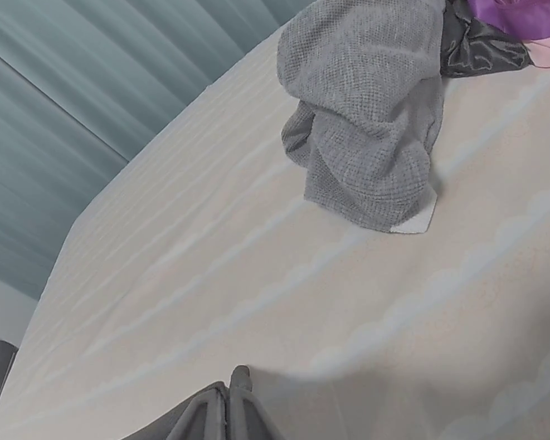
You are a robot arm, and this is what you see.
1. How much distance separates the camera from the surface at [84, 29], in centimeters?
95.5 centimeters
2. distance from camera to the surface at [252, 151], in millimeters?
426 millimeters
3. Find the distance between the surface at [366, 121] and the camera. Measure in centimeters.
18.8 centimeters
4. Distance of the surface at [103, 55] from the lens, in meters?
1.045 meters
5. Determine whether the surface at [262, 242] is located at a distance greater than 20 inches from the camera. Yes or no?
no
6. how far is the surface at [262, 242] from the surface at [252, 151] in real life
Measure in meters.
0.186 meters
